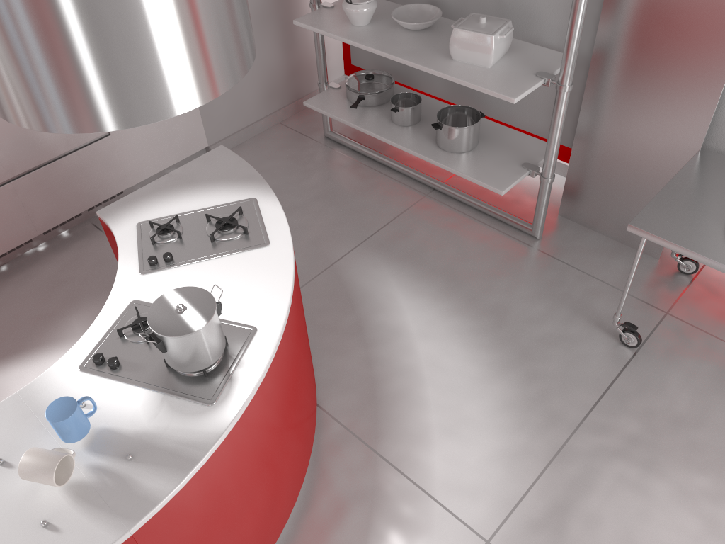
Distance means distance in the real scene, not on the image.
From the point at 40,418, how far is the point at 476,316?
78.8 inches

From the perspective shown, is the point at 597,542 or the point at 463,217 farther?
the point at 463,217

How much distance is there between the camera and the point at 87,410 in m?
1.75

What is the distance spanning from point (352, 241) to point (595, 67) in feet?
5.00

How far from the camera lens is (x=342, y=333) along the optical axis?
3.07m

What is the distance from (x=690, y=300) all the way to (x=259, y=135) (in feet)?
9.57

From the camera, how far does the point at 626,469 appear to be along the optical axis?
248 centimetres

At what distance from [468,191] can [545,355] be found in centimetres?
130

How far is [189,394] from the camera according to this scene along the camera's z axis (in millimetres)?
1766

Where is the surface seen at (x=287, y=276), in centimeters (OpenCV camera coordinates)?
(-25, 2, 210)

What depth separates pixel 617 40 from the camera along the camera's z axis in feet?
9.37

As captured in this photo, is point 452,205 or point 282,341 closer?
point 282,341

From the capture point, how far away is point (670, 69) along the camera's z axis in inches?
109

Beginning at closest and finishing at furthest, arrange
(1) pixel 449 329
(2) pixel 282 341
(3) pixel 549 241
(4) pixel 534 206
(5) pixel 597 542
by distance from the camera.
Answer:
(2) pixel 282 341 < (5) pixel 597 542 < (1) pixel 449 329 < (3) pixel 549 241 < (4) pixel 534 206

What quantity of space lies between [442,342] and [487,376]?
10.8 inches

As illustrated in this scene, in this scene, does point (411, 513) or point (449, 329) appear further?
point (449, 329)

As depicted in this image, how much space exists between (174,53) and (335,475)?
5.88ft

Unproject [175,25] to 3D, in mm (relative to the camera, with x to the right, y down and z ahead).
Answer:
(-375, -494, 1256)

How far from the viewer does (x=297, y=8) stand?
4.22 meters

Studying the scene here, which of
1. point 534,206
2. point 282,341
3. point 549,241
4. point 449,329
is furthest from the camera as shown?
point 534,206

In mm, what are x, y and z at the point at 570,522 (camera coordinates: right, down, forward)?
(776, 934, 2343)

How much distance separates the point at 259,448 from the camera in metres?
1.91

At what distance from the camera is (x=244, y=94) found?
4.22 meters
